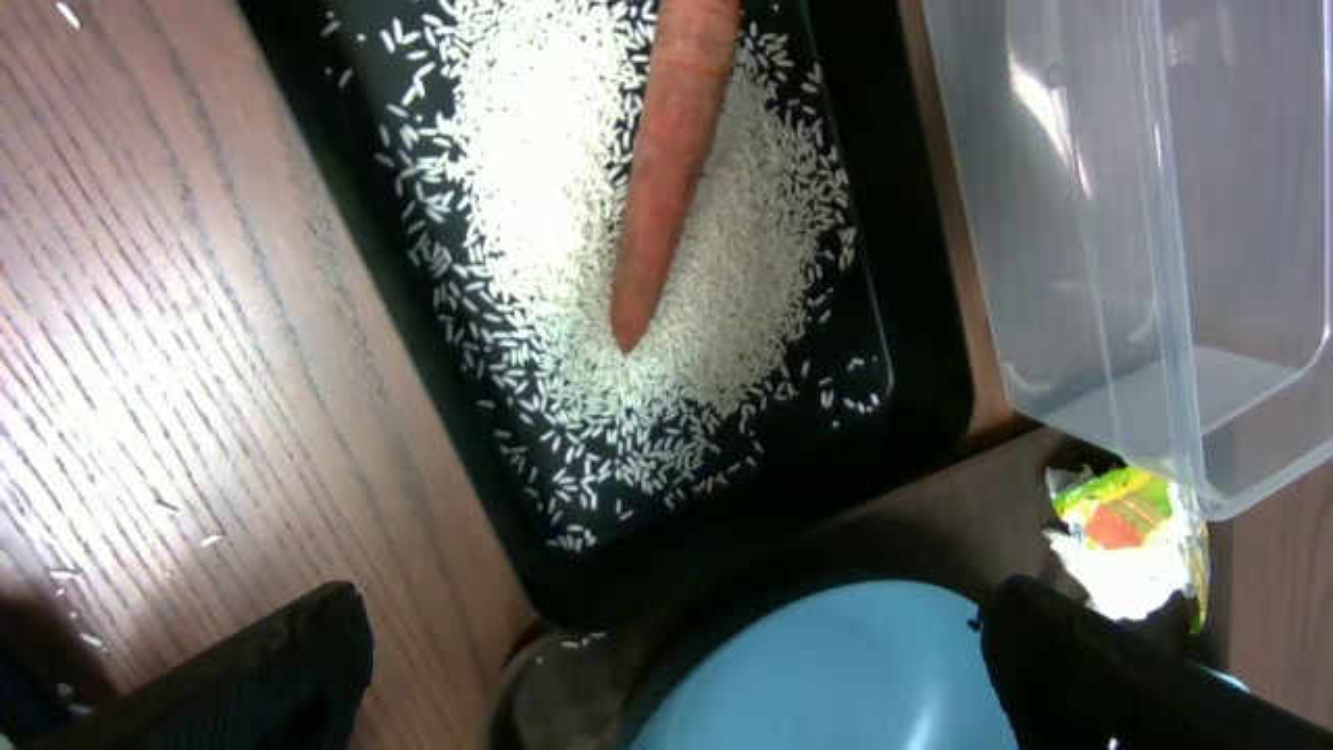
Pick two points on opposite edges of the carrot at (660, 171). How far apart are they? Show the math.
Real size ~ 2.2 cm
Edge pixels: (634, 166), (698, 179)
Size in pixels = sqrt((698 - 634)**2 + (179 - 166)**2) = 65 px
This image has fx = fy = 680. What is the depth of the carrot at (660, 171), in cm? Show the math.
Depth = focal length * real size / size in pixels = 680 * 2.2 / 65 = 23.0 cm
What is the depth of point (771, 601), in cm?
30.0
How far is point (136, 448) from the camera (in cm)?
21.9
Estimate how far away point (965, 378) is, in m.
0.27
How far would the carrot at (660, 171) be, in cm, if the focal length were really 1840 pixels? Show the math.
Depth = focal length * real size / size in pixels = 1840 * 2.2 / 65 = 62.3 cm
